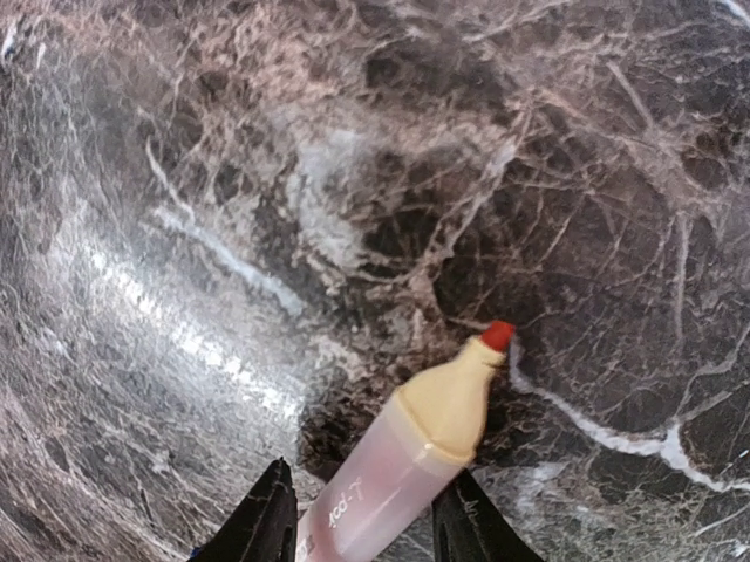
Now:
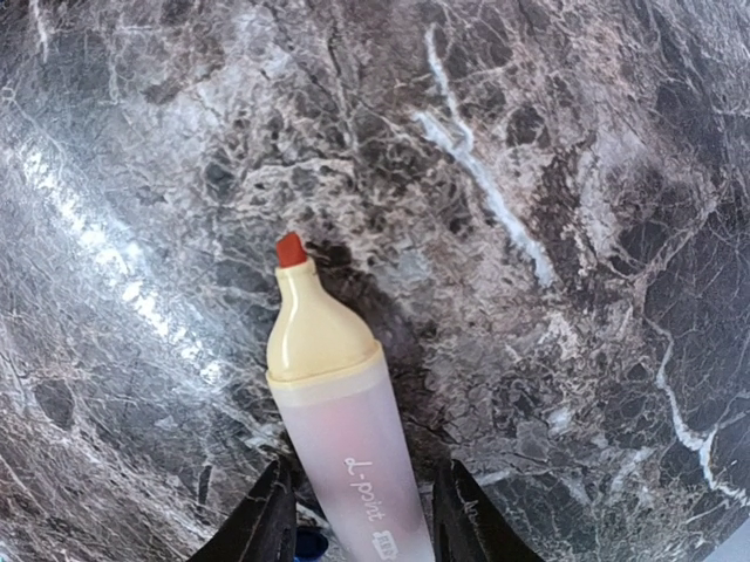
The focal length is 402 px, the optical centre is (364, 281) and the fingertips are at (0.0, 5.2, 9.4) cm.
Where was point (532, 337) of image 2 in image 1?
[307, 364]
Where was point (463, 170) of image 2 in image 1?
[194, 240]
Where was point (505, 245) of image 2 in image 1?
[245, 288]
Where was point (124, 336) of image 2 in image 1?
[72, 401]
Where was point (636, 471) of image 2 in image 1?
[550, 490]
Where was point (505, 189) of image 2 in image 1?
[228, 242]
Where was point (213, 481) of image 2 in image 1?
[149, 502]
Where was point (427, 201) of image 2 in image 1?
[179, 273]
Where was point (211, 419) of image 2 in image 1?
[129, 453]
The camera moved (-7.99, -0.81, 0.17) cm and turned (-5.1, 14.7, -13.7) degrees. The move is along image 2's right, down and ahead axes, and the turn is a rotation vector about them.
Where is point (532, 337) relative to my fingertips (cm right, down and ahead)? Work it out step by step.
Match in image 1: (307, 364)
Lens distortion: small
Without the rotation = (307, 364) rotated by (5.1, -14.7, 13.7) degrees = (182, 303)
Parallax in x = 182 - 532 = -350 px
Pixels from centre = 182 - 364 = -182 px
Depth = (focal length * move right - pixels from centre * move ahead) / parallax = (402 * (-7.99) - (-182) * 0.17) / (-350) = (-3211.98 - (-30.94)) / (-350) = -3181.04 / (-350) = 9.1 cm
Right of the camera ~ 4.1 cm
Down from the camera ~ 1.4 cm
From the fingertips = (right, down, depth) - fingertips = (4.1, 1.4, 9.1) - (0.0, 5.2, 9.4) = (4.1, -3.8, -0.3) cm
Between the fingers? no
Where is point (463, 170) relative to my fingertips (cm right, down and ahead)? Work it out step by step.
Match in image 1: (194, 240)
Lens distortion: small
Without the rotation = (194, 240) rotated by (5.1, -14.7, 13.7) degrees = (73, 134)
Parallax in x = 73 - 463 = -390 px
Pixels from centre = 73 - 364 = -291 px
Depth = (focal length * move right - pixels from centre * move ahead) / parallax = (402 * (-7.99) - (-291) * 0.17) / (-390) = (-3211.98 - (-49.47)) / (-390) = -3162.51 / (-390) = 8.1 cm
Right of the camera ~ 2.1 cm
Down from the camera ~ -2.4 cm
From the fingertips = (right, down, depth) - fingertips = (2.1, -2.4, 8.1) - (0.0, 5.2, 9.4) = (2.1, -7.6, -1.3) cm
Between the fingers? no
